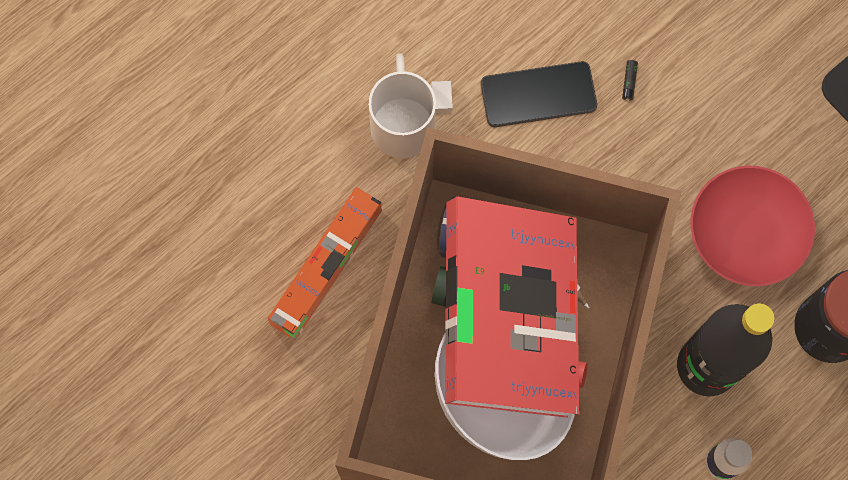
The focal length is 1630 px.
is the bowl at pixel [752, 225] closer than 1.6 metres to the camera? Nope.
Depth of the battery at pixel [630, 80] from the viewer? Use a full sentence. The z-distance from the camera to the battery at pixel [630, 80] is 2.05 metres.
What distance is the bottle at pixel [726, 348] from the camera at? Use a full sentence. The range from the camera to the bottle at pixel [726, 348] is 1.77 metres.
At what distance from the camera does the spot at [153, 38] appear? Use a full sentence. Measured from the camera, the spot at [153, 38] is 2.08 metres away.
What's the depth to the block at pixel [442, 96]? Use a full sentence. The estimated depth of the block at pixel [442, 96] from the camera is 2.04 metres.
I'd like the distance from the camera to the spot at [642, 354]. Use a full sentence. The spot at [642, 354] lies at roughly 1.81 metres from the camera.
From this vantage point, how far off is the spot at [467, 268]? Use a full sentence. By my estimate, the spot at [467, 268] is 1.79 metres from the camera.
